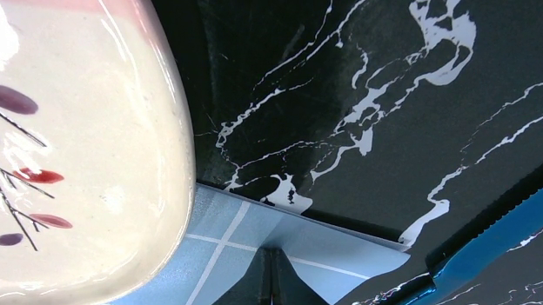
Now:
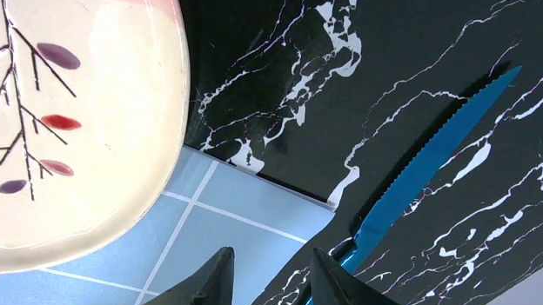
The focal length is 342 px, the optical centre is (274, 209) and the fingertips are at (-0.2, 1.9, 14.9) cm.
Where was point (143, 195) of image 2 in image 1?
[160, 243]
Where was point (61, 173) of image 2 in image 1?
[57, 226]
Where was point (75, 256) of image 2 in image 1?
[94, 303]
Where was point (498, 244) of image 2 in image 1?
out of view
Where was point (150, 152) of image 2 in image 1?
[157, 204]
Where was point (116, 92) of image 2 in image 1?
[95, 138]
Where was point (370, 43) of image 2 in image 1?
[492, 29]
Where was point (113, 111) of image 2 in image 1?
[98, 160]
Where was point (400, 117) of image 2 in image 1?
[527, 136]
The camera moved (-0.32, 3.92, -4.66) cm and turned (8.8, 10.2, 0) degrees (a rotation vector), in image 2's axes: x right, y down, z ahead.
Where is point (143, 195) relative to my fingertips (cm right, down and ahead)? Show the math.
Same point in image 1: (160, 243)
Lens distortion: small
Corrected for the turn = (160, 243) rotated by (-8.8, -10.2, 0) degrees = (83, 303)
Shift in y = 303 - 195 = 108 px
Pixels from centre = 303 - 209 = 94 px
Depth = (focal length * move down - pixels from centre * move ahead) / shift = (342 * 3.92 - 94 * (-4.66)) / 108 = (1340.64 - (-438.04)) / 108 = 1778.68 / 108 = 16.5 cm
Right of the camera = (x - centre x) * depth / focal length = (143 - 274) * 16.5 / 342 = -6.3 cm
Down from the camera = (y - centre y) * depth / focal length = (195 - 209) * 16.5 / 342 = -0.7 cm
From the fingertips = (right, down, depth) - fingertips = (-6.3, -0.7, 16.5) - (-0.2, 1.9, 14.9) = (-6.1, -2.6, 1.6) cm
Would the fingertips close on that exact spot? no
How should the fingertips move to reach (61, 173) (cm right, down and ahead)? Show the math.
Same point in image 1: (57, 226)
Lens distortion: small
Corrected for the turn = (57, 226) rotated by (-8.8, -10.2, 0) degrees = (-47, 286)
Shift in y = 286 - 173 = 113 px
Pixels from centre = 286 - 209 = 77 px
Depth = (focal length * move down - pixels from centre * move ahead) / shift = (342 * 3.92 - 77 * (-4.66)) / 113 = (1340.64 - (-358.82)) / 113 = 1699.46 / 113 = 15.0 cm
Right of the camera ≈ -9.5 cm
Down from the camera ≈ -1.6 cm
From the fingertips = (right, down, depth) - fingertips = (-9.5, -1.6, 15.0) - (-0.2, 1.9, 14.9) = (-9.3, -3.5, 0.1) cm
Would the fingertips close on that exact spot? no
